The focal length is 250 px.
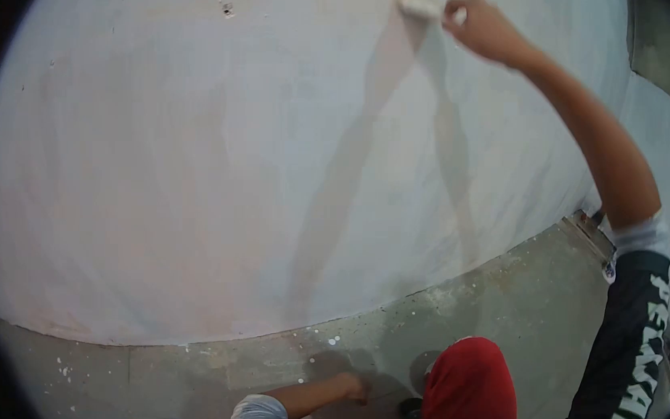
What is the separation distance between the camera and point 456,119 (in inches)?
17.89

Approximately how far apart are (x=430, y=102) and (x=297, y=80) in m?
0.251

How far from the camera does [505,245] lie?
110.3 cm

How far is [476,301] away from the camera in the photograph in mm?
898

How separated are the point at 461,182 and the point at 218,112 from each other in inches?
22.73

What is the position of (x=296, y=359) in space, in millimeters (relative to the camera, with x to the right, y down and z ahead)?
(-133, 481, 683)

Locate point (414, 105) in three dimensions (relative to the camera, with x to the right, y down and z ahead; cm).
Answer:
(13.9, -18.5, 39.7)

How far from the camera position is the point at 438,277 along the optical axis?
0.925m

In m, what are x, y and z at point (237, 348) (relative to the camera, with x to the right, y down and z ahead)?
(-0.337, 0.466, 0.689)

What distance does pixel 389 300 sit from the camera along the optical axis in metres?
0.881

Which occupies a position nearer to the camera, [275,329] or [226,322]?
[226,322]

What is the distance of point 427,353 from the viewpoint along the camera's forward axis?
2.355 ft

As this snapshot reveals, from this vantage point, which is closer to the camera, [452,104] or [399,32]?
[399,32]

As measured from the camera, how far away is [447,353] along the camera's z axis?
365 mm

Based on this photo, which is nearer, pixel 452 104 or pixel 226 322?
pixel 452 104

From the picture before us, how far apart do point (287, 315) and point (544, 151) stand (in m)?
1.099

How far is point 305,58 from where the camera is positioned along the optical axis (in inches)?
11.41

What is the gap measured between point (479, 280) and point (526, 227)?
0.486 meters

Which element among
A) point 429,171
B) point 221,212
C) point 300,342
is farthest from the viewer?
point 300,342

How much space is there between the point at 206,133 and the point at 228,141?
0.119 feet

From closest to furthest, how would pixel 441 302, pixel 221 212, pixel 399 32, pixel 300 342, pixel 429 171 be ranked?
1. pixel 399 32
2. pixel 221 212
3. pixel 429 171
4. pixel 300 342
5. pixel 441 302

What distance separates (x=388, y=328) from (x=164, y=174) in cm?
82.4

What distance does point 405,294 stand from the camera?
0.901 metres
